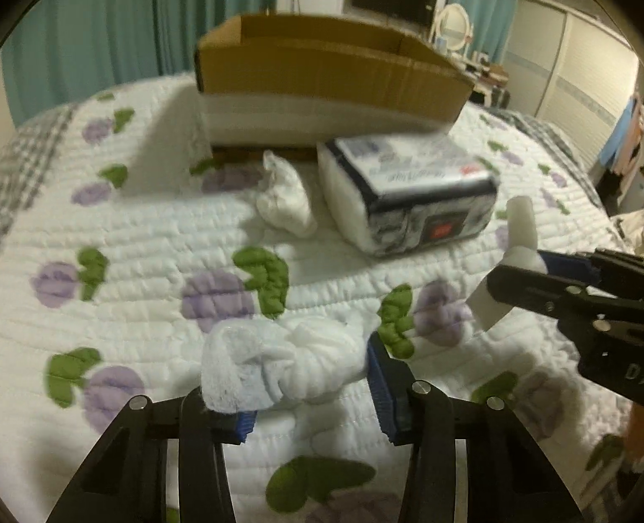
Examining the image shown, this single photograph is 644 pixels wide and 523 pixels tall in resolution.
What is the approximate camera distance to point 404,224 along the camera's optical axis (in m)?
0.141

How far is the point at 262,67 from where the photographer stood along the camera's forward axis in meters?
0.131

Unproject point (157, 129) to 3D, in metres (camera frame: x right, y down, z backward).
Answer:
(-0.172, -0.143, -0.209)

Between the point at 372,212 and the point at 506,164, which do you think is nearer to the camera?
the point at 372,212

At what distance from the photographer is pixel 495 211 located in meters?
0.207

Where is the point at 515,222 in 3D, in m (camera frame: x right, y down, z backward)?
(0.114, -0.024, -0.120)

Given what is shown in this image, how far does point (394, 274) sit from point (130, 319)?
16.6cm

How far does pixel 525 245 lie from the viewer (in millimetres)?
113

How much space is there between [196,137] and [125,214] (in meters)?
0.110

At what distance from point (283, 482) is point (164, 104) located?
35.8 centimetres

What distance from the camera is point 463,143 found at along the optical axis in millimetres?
284

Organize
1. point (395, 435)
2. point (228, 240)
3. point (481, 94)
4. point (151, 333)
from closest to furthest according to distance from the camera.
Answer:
point (395, 435), point (151, 333), point (228, 240), point (481, 94)

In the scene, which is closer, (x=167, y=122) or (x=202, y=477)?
(x=202, y=477)

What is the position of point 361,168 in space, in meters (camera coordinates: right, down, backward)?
(0.023, -0.055, -0.145)

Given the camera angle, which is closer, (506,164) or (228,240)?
(228,240)

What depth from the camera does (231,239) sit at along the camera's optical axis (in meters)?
0.158

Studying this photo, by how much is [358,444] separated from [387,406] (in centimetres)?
5.1

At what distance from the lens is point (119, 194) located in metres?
0.166

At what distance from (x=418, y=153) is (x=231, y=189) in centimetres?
13.8

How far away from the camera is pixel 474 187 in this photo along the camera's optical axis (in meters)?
0.144

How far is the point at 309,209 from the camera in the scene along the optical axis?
15.4cm

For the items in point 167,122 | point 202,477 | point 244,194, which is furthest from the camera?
point 167,122

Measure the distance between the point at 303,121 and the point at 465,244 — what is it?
152 millimetres
